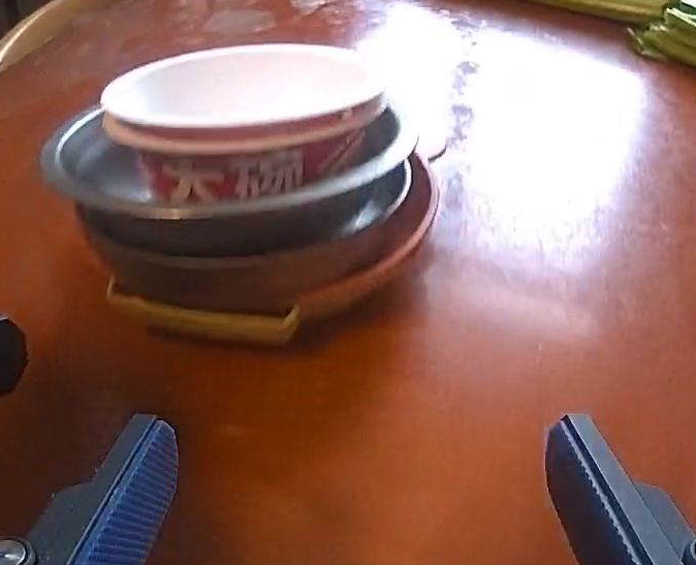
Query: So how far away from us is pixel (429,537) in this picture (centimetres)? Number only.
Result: 18.8
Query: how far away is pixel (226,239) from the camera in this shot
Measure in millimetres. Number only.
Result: 204
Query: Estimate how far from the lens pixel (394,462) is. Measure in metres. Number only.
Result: 0.209
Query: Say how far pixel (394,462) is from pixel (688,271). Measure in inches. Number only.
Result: 6.7
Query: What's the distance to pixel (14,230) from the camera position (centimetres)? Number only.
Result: 30.3
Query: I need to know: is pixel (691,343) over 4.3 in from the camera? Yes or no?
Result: Yes.
